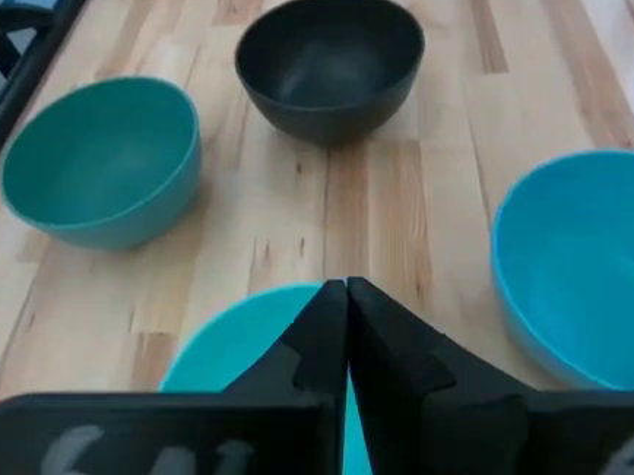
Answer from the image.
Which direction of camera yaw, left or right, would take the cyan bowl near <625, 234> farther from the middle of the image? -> Left
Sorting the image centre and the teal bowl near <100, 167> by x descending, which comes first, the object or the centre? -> The centre
